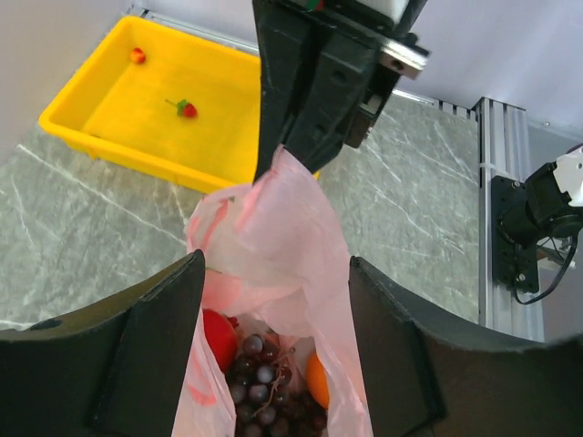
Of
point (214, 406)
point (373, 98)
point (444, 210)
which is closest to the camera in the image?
point (373, 98)

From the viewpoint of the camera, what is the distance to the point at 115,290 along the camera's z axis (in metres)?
0.444

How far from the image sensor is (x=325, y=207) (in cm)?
19.9

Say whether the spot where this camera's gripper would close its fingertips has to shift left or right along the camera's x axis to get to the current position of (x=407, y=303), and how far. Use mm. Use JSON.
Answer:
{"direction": "right", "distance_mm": 37}

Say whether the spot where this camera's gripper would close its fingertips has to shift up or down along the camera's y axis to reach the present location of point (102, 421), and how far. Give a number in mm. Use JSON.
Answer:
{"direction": "down", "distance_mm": 25}

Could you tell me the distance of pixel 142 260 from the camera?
0.465 m

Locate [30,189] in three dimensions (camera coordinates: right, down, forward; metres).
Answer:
(-0.355, -0.042, 0.481)

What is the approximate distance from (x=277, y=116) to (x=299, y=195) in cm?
4.2

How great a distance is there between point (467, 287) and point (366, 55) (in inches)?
18.78

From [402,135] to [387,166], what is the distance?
7.9 cm

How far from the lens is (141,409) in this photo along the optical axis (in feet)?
0.297

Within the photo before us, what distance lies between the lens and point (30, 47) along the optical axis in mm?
482

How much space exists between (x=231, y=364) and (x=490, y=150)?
1.906 feet

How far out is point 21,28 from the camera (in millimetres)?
461

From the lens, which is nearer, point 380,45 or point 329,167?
point 380,45

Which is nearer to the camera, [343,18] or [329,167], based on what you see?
[343,18]

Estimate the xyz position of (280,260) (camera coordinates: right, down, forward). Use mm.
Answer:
(-6, 24, 213)

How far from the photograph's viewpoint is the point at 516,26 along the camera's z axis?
0.578m

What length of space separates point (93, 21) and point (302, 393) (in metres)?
0.657

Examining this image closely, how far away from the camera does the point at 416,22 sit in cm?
60.6

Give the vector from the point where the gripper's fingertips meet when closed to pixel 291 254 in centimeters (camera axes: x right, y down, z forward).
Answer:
(0.6, 0.2, 6.1)

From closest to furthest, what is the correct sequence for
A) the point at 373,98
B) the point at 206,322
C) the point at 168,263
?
the point at 373,98 < the point at 206,322 < the point at 168,263

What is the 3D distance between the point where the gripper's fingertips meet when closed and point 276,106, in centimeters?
7.9

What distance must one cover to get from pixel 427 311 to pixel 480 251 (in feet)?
1.739

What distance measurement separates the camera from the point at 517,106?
0.707 m

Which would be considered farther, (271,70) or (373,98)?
(373,98)

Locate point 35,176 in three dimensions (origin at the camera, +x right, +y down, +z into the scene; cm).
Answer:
(-35.4, -6.2, 49.1)
